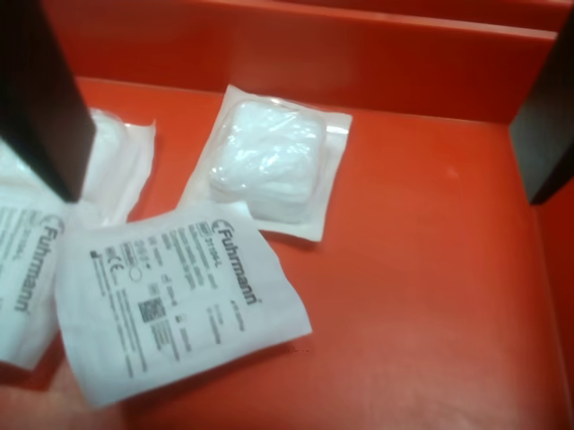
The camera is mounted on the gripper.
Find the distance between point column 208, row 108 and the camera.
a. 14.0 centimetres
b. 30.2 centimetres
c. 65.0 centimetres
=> b
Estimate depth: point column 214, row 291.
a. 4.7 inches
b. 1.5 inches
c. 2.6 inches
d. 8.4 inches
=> d
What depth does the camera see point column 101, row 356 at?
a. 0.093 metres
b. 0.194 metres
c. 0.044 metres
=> b
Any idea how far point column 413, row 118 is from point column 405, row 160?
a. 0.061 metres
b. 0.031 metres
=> b
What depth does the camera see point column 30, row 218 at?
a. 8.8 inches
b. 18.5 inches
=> a
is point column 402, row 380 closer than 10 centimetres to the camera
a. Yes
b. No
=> b
